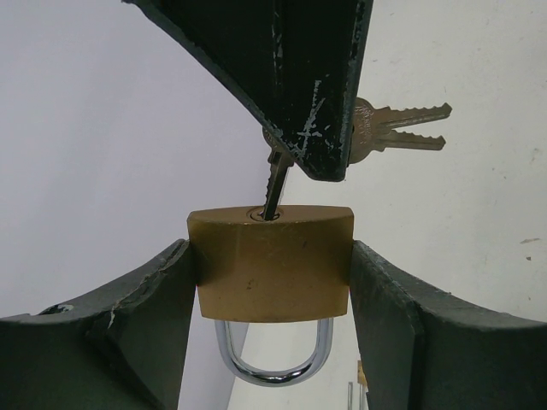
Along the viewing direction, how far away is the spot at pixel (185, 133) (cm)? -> I'd estimate 64.6 cm.
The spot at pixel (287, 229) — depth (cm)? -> 12.8 cm, roughly.
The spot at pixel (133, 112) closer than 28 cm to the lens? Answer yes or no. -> No.
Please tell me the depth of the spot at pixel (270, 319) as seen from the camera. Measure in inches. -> Approximately 5.5 in.
